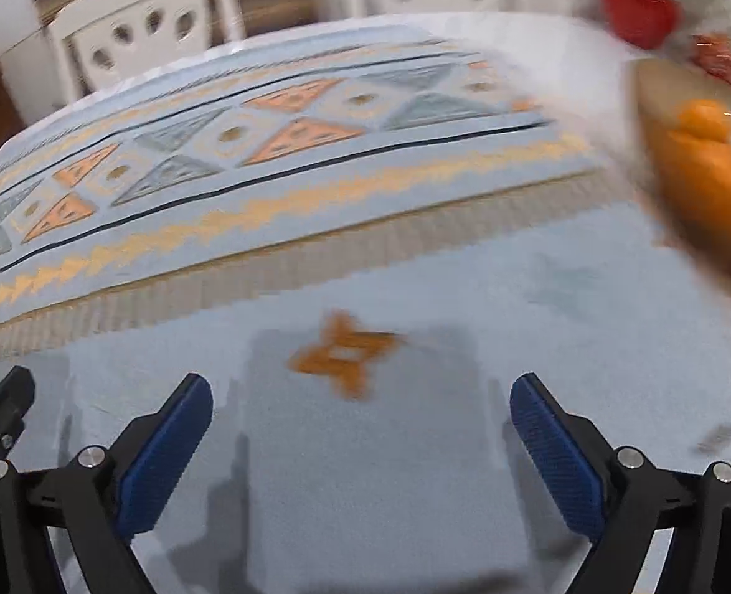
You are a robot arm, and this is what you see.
farther object (the spot at (446, 39) | the spot at (421, 583)): The spot at (446, 39).
camera-nearest of the spot at (472, 142) and the spot at (381, 34): The spot at (472, 142).
proximity winner the spot at (621, 14) vs the spot at (114, 209): The spot at (114, 209).
